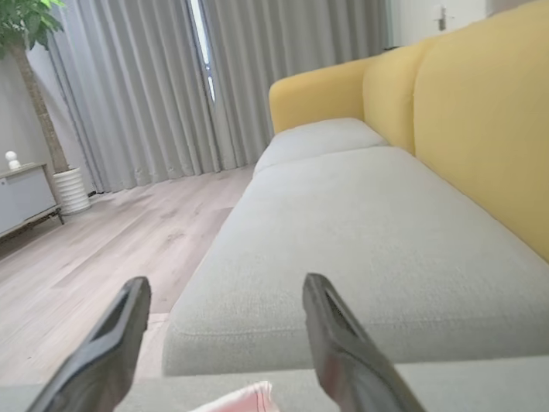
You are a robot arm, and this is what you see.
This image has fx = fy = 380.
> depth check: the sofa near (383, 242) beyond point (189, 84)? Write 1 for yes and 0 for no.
0
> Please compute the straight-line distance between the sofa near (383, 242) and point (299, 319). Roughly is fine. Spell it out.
Twenty-one centimetres
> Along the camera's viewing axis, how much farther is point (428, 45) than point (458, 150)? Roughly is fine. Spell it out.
Forty-two centimetres
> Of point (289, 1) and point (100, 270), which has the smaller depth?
Point (100, 270)
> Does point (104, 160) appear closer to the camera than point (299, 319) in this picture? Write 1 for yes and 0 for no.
0
